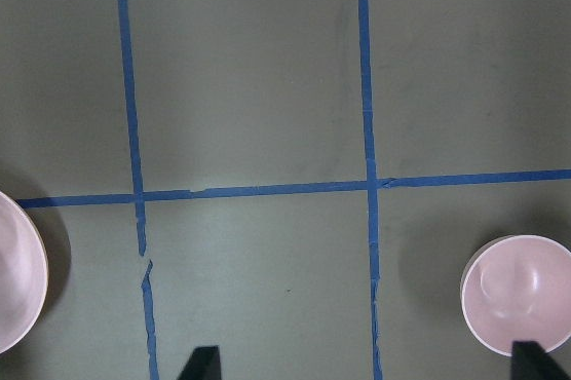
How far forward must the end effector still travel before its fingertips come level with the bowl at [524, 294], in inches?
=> 13.0 inches
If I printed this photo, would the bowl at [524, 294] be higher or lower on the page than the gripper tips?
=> higher
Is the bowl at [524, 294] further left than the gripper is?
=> no
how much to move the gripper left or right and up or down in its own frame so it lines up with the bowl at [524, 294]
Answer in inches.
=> 7.5 inches right / 3.7 inches down
